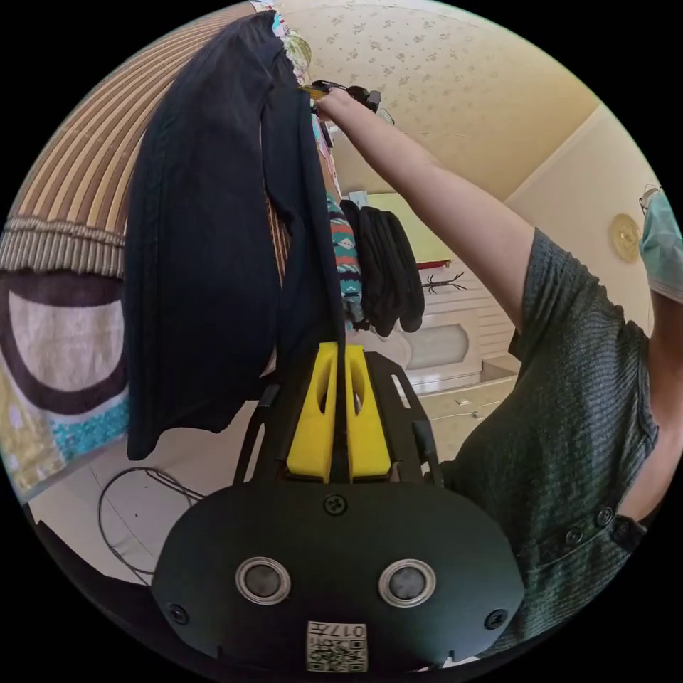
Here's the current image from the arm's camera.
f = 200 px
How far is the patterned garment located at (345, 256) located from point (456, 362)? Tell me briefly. 3.76 metres
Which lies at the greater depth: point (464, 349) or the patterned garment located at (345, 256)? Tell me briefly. It would be point (464, 349).
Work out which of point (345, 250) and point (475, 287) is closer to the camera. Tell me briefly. Point (345, 250) is nearer.
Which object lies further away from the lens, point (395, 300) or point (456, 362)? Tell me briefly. Point (456, 362) is further away.
